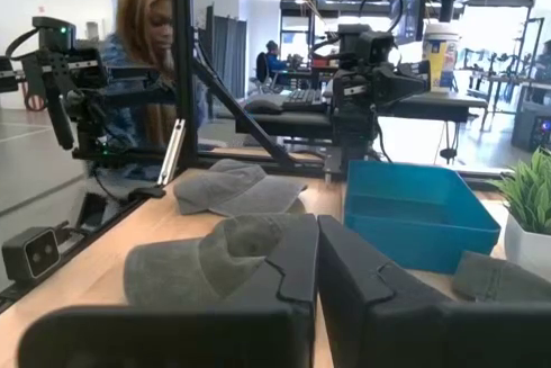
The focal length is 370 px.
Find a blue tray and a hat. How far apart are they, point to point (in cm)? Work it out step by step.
Blue tray: at (415, 211), depth ≈ 62.2 cm
Hat: at (233, 191), depth ≈ 58.3 cm
Difference in the image plane ≈ 30.5 cm
Depth difference = 62.2 − 58.3 = 3.9 cm
Distance = √(difference in the image plane² + depth difference²) = √(30.5² + 3.9²) = 30.7 cm
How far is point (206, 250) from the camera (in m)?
0.39
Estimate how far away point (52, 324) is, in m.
0.04
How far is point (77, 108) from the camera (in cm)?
79.4
